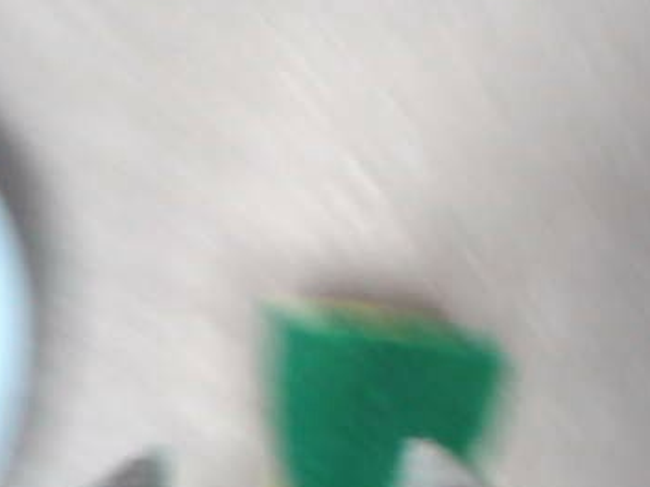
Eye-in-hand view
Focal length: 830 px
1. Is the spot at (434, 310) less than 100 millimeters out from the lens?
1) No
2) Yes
1
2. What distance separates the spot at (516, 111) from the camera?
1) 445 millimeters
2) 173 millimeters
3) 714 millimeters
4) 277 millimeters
4
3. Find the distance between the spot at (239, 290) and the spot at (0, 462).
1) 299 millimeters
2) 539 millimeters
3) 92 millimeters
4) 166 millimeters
3
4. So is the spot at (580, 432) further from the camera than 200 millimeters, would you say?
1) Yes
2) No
1
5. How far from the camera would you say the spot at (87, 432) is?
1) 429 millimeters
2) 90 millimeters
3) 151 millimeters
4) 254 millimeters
4
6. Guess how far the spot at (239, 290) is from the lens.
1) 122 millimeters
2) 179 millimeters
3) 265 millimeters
3
